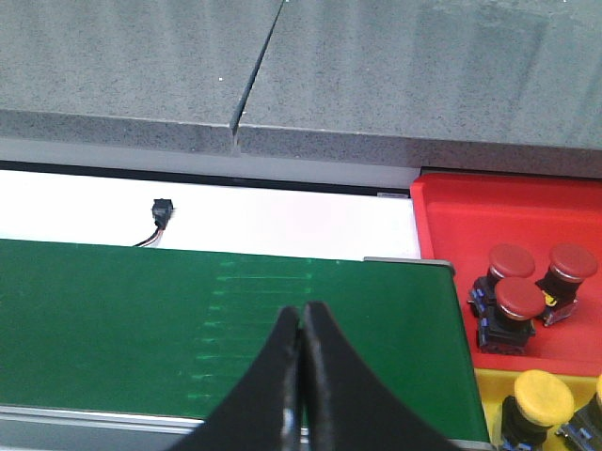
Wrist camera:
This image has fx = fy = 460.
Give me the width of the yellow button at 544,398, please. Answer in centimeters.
3.7 cm
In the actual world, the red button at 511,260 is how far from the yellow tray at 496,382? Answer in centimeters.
10.1 cm
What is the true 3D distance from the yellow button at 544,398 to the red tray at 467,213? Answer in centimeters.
27.8 cm
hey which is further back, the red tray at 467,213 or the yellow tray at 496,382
the red tray
